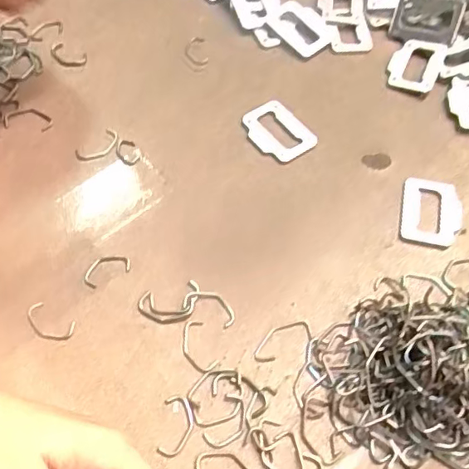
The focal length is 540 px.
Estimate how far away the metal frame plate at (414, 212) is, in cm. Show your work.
Opposite edges: (430, 180), (430, 247)
Real span ≈ 4.5 cm
Span in pixels = 247 - 180 = 67 px
Distance = focal length * real span / span in pixels = 540 * 4.5 / 67 = 36.3 cm
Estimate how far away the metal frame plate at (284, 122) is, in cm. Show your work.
Opposite edges: (250, 110), (299, 157)
Real span ≈ 5.0 cm
Span in pixels = sqrt((299 - 250)^2 + (157 - 110)^2) = 68 px
Distance = focal length * real span / span in pixels = 540 * 5.0 / 68 = 39.7 cm
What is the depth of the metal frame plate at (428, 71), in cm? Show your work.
Opposite edges: (424, 41), (408, 92)
Real span ≈ 4.3 cm
Span in pixels = sqrt((424 - 408)^2 + (92 - 41)^2) = 53 px
Distance = focal length * real span / span in pixels = 540 * 4.3 / 53 = 43.8 cm
